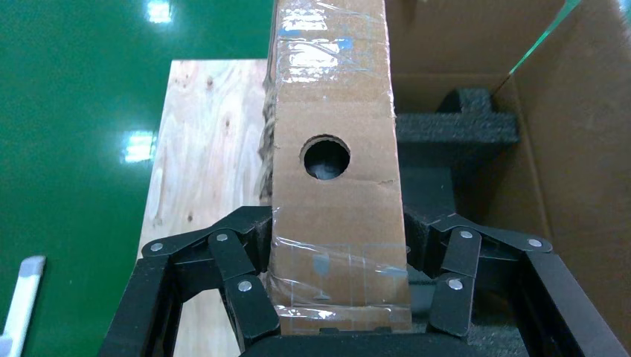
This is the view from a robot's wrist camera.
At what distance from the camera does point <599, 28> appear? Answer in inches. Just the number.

11.6

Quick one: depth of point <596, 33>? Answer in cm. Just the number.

29.7

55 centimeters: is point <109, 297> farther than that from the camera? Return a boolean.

False

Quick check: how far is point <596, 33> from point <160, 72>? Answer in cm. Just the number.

53.3

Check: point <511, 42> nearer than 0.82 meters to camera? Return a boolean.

True

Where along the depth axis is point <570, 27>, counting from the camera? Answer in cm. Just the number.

32.3

